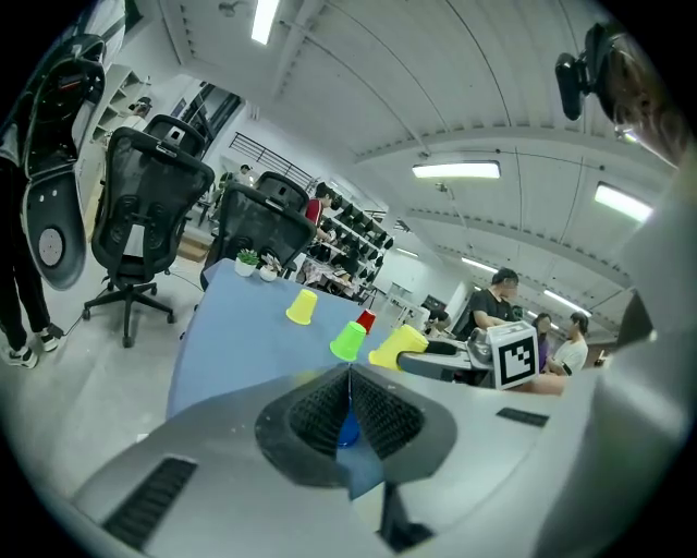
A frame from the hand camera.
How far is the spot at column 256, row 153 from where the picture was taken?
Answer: 458 centimetres
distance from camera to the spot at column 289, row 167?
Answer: 514 centimetres
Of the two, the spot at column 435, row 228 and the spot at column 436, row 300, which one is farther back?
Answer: the spot at column 436, row 300
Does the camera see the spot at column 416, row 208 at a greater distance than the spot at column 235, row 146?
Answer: no
